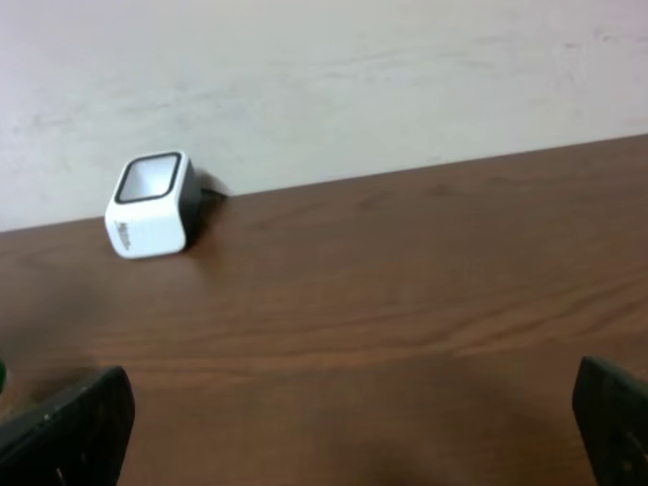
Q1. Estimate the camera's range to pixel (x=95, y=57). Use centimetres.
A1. 53.9 cm

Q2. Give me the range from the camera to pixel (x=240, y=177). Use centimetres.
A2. 61.1 cm

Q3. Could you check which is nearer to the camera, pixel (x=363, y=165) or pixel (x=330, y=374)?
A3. Pixel (x=330, y=374)

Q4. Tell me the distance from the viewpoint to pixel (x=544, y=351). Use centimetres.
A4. 29.0 cm

